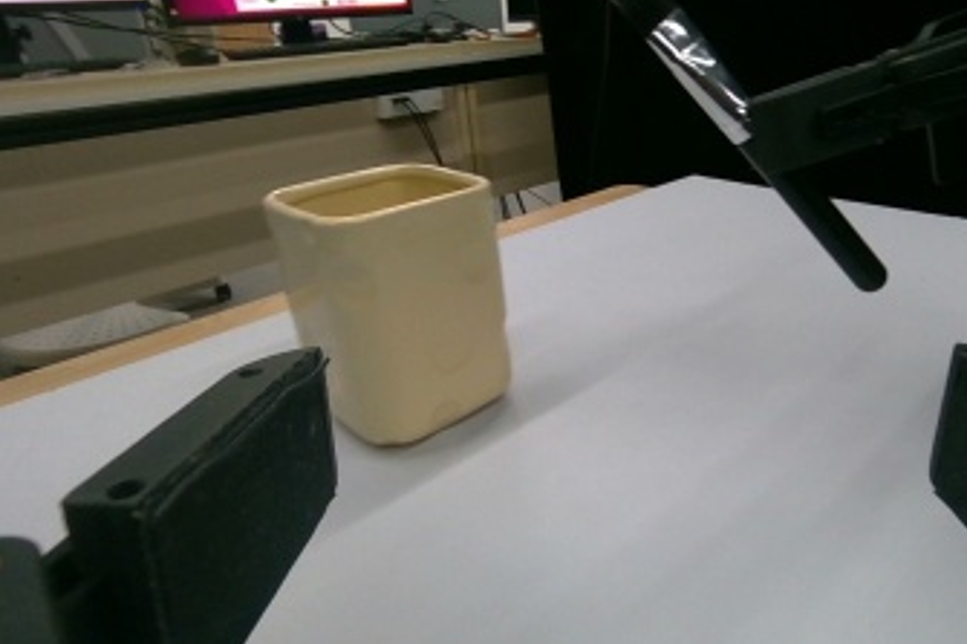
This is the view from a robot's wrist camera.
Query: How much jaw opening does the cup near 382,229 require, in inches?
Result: 3.7 inches.
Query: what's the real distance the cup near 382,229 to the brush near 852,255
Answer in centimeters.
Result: 17.0 centimeters.
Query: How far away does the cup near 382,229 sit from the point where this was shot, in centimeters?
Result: 23.7 centimeters.
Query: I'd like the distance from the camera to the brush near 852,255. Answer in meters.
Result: 0.214 meters.
